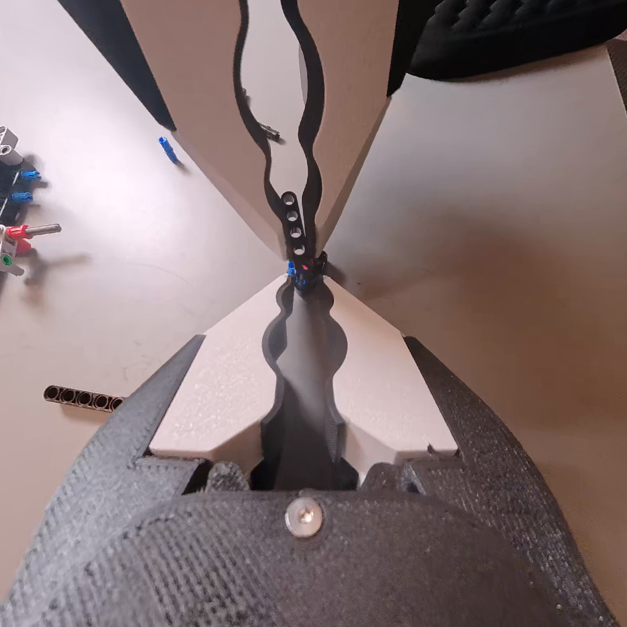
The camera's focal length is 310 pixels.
> From this vantage point, how far off is the surface at (x=383, y=359)?
88 millimeters
> Would you say the surface at (x=463, y=114) or the surface at (x=14, y=230) is farther from the camera?
the surface at (x=463, y=114)
> Determine whether the surface at (x=34, y=197) is positioned at a distance of less than 140 millimeters from the camera.
no
> What distance is the surface at (x=339, y=380) from the camera at?
81 millimeters
> Work out how far the surface at (x=438, y=591) is from the camera's viewpoint.
44 millimeters
> From the camera's point of view, is the surface at (x=30, y=357) more than 210 millimeters away?
no
